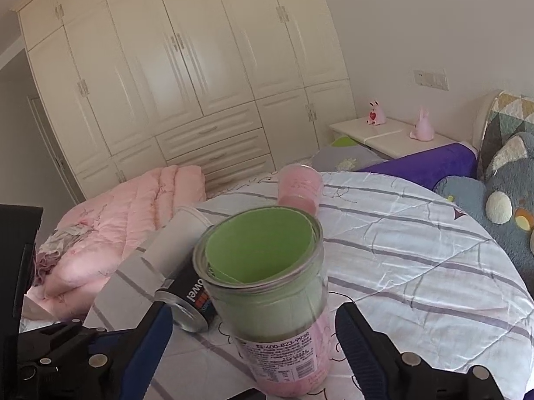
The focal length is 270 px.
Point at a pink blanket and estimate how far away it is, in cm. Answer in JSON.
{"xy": [142, 204], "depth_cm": 112.6}
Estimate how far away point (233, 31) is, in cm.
148.8
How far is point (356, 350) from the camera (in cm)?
8.9
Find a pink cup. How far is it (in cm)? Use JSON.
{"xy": [299, 189], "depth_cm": 34.1}
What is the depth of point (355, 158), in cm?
113.1
